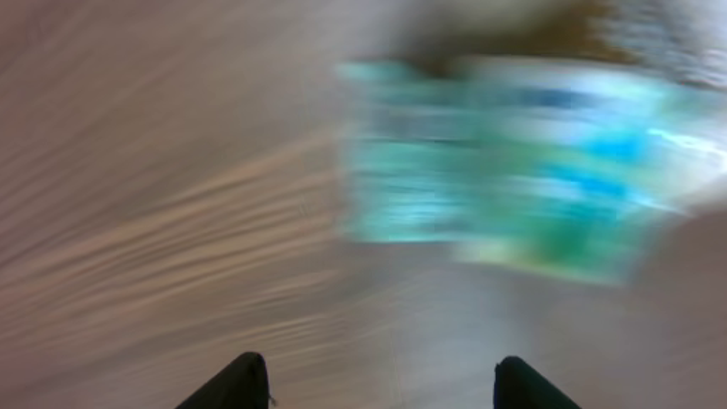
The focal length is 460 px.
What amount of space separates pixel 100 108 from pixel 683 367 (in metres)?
0.33

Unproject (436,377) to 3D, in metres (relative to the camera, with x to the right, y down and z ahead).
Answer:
(0.042, 0.099, 0.262)

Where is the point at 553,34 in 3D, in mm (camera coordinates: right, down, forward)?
(77, -69, 182)

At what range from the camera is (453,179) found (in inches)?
8.34

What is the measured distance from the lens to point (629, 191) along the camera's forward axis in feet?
0.63

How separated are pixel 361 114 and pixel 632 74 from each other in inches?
4.47

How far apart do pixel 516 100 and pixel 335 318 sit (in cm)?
14.9

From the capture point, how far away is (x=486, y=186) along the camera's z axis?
0.689 feet

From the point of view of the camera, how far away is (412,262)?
0.23m

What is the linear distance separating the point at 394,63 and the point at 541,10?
0.206ft

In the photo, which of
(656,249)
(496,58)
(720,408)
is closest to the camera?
(496,58)

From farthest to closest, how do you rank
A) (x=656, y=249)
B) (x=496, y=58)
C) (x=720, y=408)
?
(x=720, y=408)
(x=656, y=249)
(x=496, y=58)

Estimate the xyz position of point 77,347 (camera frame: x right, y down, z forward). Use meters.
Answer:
(-0.180, 0.090, 0.296)

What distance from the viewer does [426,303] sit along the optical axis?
0.799 ft

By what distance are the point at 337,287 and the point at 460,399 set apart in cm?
10.1

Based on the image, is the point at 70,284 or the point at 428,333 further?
the point at 70,284

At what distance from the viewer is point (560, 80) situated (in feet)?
0.61

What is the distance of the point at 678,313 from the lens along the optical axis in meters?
0.22

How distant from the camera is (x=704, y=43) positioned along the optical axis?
0.528ft

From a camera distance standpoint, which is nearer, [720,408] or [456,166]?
[456,166]

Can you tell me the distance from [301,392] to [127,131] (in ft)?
0.58

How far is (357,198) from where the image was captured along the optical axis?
8.90 inches

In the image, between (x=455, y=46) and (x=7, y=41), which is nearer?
(x=455, y=46)
